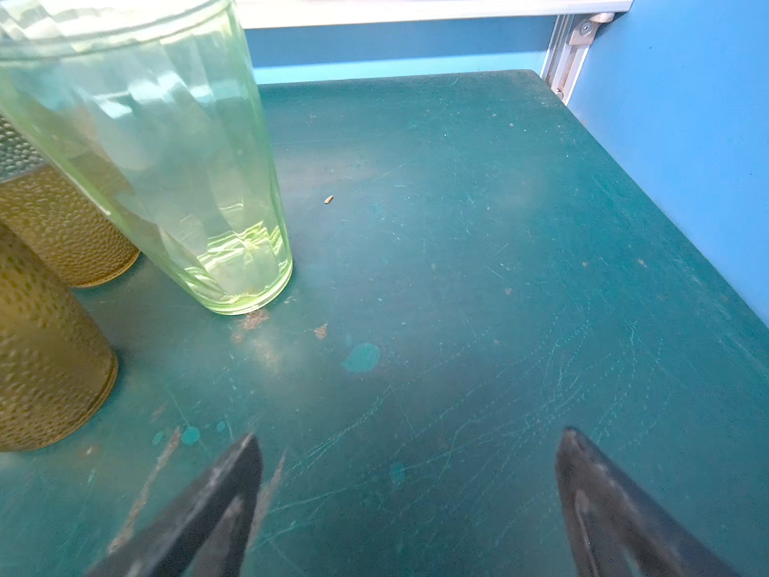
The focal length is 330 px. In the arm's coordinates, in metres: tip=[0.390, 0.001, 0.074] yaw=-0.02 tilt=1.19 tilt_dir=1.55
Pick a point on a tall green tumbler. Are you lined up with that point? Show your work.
Tall green tumbler: pixel (117, 75)
Where the gripper would land if it went straight down: (395, 489)
Offset right in the picture ≈ -0.083 m
Offset up in the picture ≈ 0.074 m
Picture right, in the arm's axes = (cos(yaw), sin(yaw)) = (cos(-0.02), sin(-0.02)) = (1.000, -0.020)
Picture up, in the arm's axes = (-sin(yaw), cos(yaw)) = (0.020, 1.000)
Move = offset right * picture right + offset up * picture up = -0.083 * (1.000, -0.020) + 0.074 * (0.020, 1.000) = (-0.082, 0.076) m
Goal = tip + move = (0.390, 0.001) + (-0.082, 0.076) = (0.308, 0.077) m
Length of the move = sqrt((-0.082)^2 + 0.076^2) = 0.112 m
Lined up (within 0.02 m)? 0.112 >= 0.02, so no
